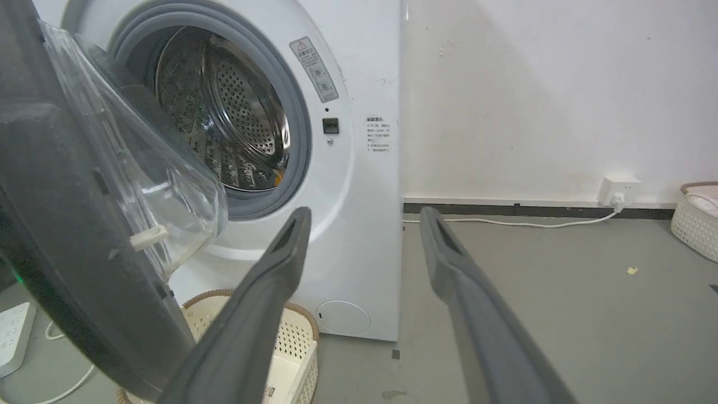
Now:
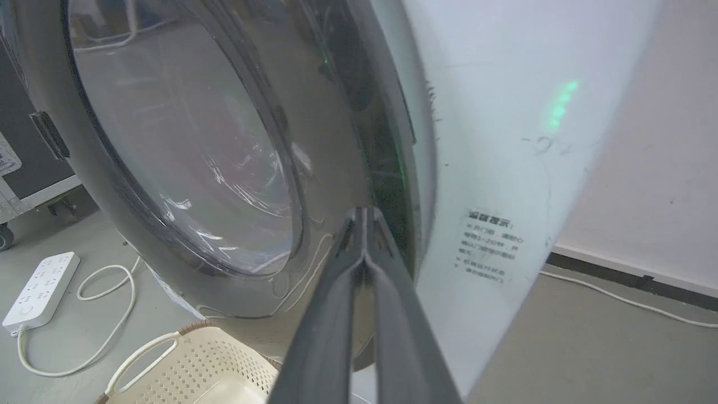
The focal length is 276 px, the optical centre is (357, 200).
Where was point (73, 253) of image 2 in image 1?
[28, 304]
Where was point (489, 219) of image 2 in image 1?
[374, 119]
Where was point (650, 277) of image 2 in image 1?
[518, 204]
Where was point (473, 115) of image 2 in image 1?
[356, 75]
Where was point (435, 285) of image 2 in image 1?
[362, 168]
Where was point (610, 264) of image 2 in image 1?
[491, 201]
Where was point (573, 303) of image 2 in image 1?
[474, 233]
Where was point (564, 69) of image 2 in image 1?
[380, 52]
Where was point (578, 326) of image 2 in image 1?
[480, 246]
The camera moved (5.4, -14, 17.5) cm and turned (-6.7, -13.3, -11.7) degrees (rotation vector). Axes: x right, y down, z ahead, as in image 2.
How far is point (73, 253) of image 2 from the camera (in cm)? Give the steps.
Same point in image 1: (28, 304)
Lens distortion: too large to triangulate
Estimated depth: about 78.1 cm
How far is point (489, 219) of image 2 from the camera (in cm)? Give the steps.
Same point in image 1: (374, 119)
Lens distortion: small
Without the rotation = (374, 119) rotated by (6.7, 13.3, 11.7) degrees = (464, 90)
Parallax in y = 90 - 219 = -129 px
Pixels from centre = 90 - 200 = -110 px
Depth = (focal length * move down - pixels from centre * move ahead) / parallax = (276 * (-14) - (-110) * 17.5) / (-129) = (-3864 - (-1925)) / (-129) = -1939 / (-129) = 15.0 cm
